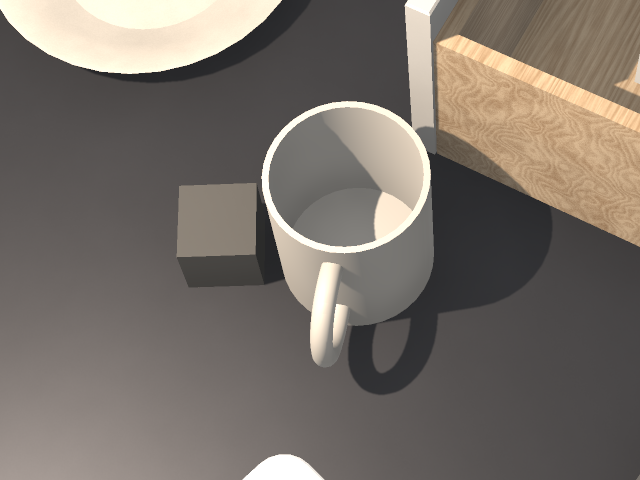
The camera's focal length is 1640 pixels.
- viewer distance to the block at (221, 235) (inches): 30.1
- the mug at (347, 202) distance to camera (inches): 31.7
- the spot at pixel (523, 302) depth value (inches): 30.7
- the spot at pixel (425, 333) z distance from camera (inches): 30.6
